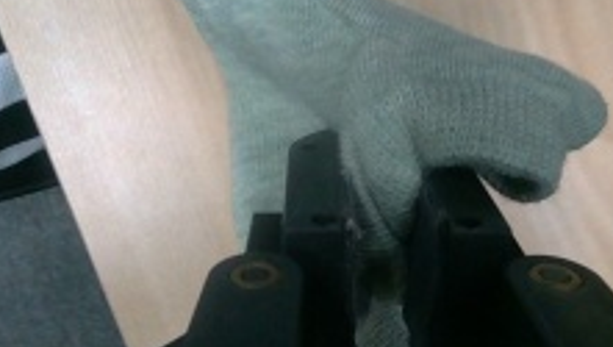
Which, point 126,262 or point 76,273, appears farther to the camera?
point 76,273

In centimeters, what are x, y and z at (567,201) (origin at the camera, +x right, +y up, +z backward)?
(12.6, -1.3, -29.0)

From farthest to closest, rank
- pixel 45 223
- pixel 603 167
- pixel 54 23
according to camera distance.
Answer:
pixel 45 223
pixel 603 167
pixel 54 23

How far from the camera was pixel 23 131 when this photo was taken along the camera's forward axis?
0.335 metres

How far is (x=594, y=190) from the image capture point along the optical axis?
0.291 meters

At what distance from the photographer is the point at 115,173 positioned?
10.40 inches

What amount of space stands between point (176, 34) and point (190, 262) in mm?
101

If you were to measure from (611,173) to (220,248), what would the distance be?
7.49 inches

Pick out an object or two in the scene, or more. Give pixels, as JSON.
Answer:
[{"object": "grey sock", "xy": [375, 73]}]

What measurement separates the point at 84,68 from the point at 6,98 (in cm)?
8.5

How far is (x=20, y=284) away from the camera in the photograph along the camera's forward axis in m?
0.860

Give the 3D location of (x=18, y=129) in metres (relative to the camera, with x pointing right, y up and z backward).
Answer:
(-0.158, 0.025, -0.331)

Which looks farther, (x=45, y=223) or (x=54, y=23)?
(x=45, y=223)

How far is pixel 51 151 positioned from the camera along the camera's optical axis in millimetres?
260

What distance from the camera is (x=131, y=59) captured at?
258 mm

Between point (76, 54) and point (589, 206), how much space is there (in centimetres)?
24.7

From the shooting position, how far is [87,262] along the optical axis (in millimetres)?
866

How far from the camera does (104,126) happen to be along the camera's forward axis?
0.261 metres
